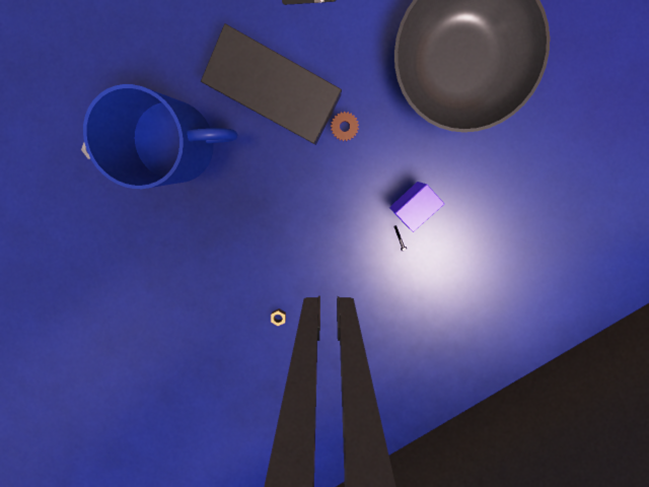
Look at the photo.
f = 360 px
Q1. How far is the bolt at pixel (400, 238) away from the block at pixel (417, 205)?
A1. 0.057 m

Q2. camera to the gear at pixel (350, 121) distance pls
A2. 0.369 m

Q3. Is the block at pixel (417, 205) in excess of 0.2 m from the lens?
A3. yep

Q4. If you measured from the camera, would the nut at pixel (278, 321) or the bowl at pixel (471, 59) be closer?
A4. the bowl

